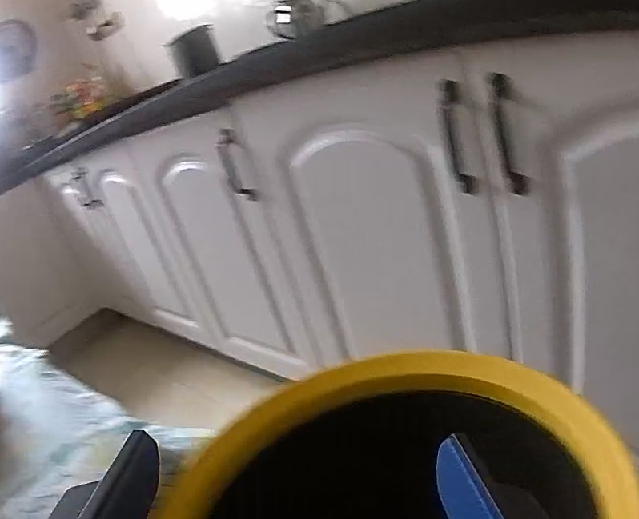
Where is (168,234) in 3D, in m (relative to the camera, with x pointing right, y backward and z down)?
(-0.347, -1.100, -0.062)

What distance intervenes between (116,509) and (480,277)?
555 millimetres

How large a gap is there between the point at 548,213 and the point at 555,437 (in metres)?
0.291

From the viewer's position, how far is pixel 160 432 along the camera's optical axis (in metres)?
0.314

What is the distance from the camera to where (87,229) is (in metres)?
1.472

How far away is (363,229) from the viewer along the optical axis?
680mm

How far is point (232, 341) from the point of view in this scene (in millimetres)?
1155

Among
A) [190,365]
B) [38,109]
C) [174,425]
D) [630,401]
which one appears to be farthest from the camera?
[38,109]

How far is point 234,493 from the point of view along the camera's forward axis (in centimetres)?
29.1

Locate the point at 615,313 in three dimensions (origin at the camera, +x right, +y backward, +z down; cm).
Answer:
(32.7, -47.0, 5.1)

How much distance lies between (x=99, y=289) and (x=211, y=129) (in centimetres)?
116.1

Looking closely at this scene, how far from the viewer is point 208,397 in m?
1.227

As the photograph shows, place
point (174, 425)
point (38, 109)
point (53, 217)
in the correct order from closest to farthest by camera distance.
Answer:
point (174, 425) < point (53, 217) < point (38, 109)

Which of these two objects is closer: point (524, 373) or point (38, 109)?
point (524, 373)

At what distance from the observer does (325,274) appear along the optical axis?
787 millimetres

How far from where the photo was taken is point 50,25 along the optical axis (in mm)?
1962

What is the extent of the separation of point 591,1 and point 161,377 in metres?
1.392

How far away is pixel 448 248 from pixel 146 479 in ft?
1.768

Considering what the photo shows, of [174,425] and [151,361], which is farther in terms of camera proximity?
[151,361]

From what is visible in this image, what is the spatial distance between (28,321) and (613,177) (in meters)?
1.808

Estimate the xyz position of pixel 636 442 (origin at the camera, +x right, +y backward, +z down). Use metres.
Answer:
(0.417, -0.510, 0.223)

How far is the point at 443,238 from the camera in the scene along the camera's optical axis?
0.596 metres

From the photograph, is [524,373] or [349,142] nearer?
[524,373]
